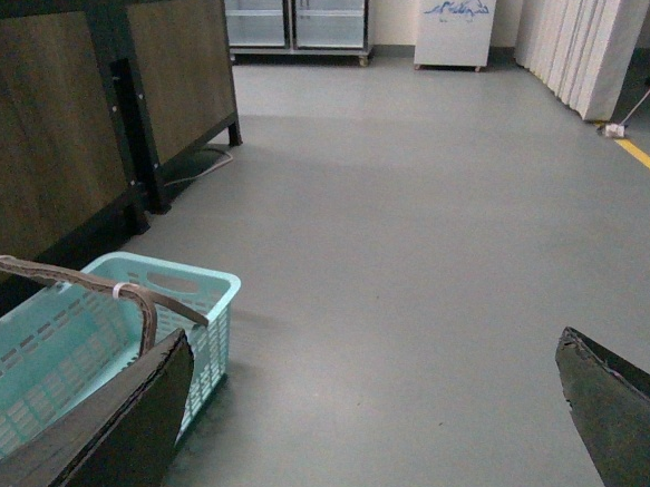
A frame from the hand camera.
The estimated depth of pixel (x=88, y=354) from the camera is 29.0 in.
A straight line from pixel (x=88, y=354) to pixel (x=66, y=123) would be 20.1 in long.
Pixel (x=113, y=86) sits 41.7 in from the camera.
Depth comparison of pixel (x=467, y=449) and pixel (x=583, y=414): the farther is pixel (x=467, y=449).
Comparing pixel (x=83, y=327) and pixel (x=66, y=123), the more distant object is pixel (x=66, y=123).
The range from the camera to pixel (x=114, y=338) is 30.5 in.
The actual distance between pixel (x=114, y=338) and pixel (x=113, y=86) is close to 24.7 in.
